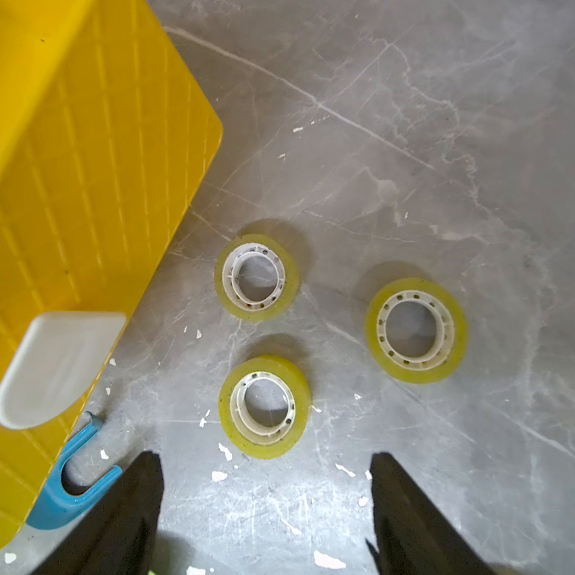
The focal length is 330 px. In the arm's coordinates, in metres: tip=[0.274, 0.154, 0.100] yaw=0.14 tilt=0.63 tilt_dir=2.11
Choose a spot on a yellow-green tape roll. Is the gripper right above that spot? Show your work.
Yellow-green tape roll: at (263, 442)
Spot straight below the gripper: (303, 404)
Error right in the image: about -0.021 m
Error up in the image: about -0.019 m
Image right, in the arm's axes = (cos(yaw), sin(yaw)) = (cos(0.14), sin(0.14)) = (0.990, 0.140)
Image up, in the arm's axes = (-sin(yaw), cos(yaw)) = (-0.140, 0.990)
Move = error right * image right + error up * image up = -0.021 * (0.990, 0.140) + (-0.019) * (-0.140, 0.990) = (-0.018, -0.022) m
New position = tip + move = (0.274, 0.154) + (-0.018, -0.022) = (0.256, 0.132) m
Distance to move = sqrt((-0.018)^2 + (-0.022)^2) = 0.028 m
Lined up (within 0.02 m)? 0.028 >= 0.02, so no
